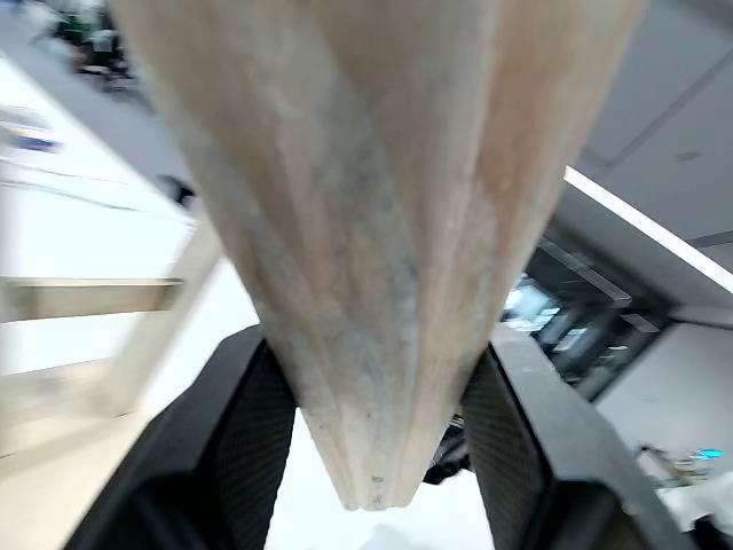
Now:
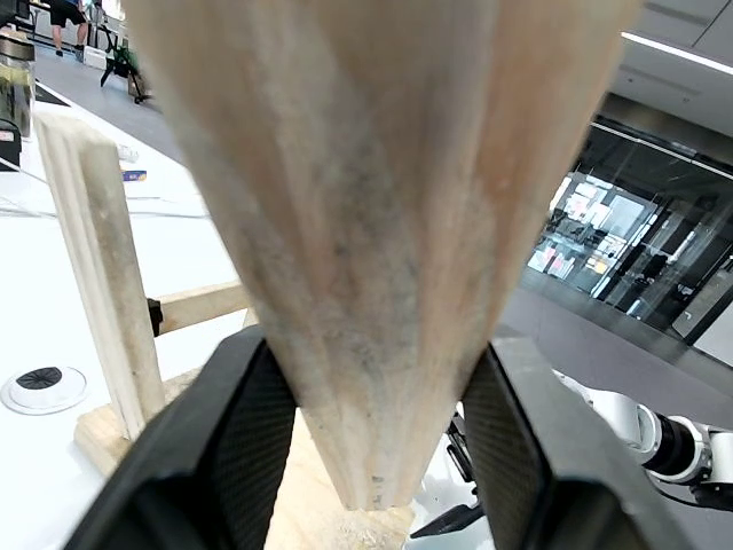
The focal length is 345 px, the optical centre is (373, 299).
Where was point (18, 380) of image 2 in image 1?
out of view
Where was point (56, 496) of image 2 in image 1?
out of view
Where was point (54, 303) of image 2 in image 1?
out of view
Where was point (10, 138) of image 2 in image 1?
out of view
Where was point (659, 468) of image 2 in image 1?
hidden
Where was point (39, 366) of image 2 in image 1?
out of view
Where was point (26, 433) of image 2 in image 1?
out of view
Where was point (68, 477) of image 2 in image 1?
out of view
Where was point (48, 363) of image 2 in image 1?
out of view
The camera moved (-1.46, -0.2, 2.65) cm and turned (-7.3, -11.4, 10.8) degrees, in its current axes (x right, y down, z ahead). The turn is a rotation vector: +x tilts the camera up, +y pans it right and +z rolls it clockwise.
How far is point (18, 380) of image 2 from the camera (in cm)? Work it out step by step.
Match in image 1: out of view, so can't triangulate
Estimated depth ≈ 27.9 cm
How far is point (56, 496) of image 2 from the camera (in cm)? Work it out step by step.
Match in image 1: out of view, so can't triangulate
Estimated depth ≈ 22.6 cm
